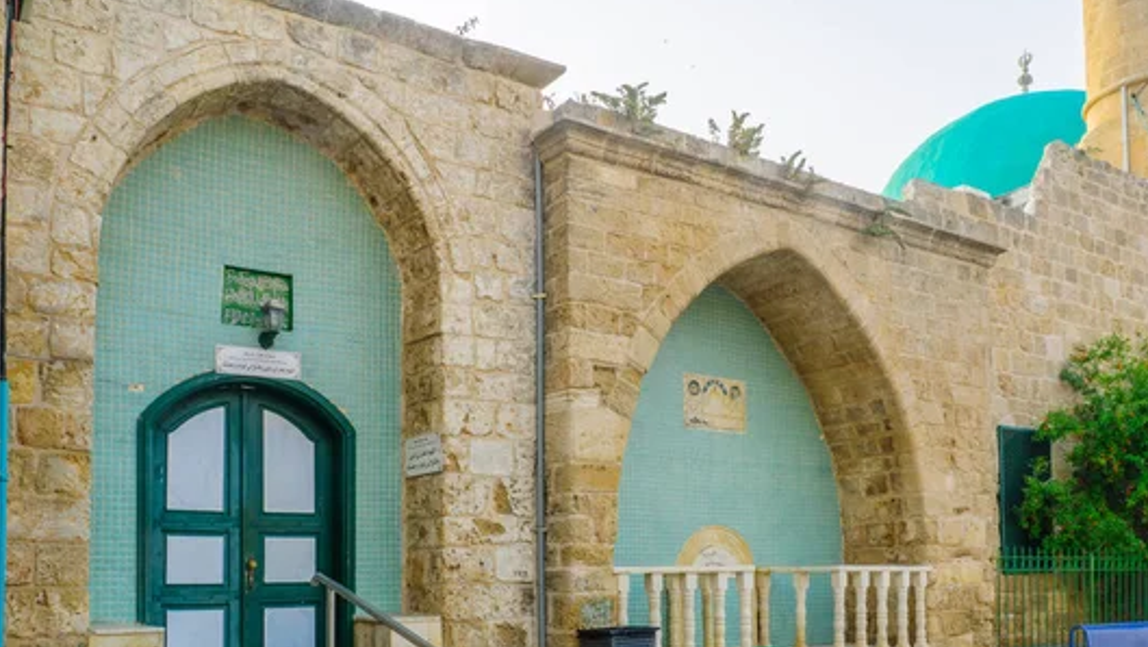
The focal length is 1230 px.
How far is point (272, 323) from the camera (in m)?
6.777
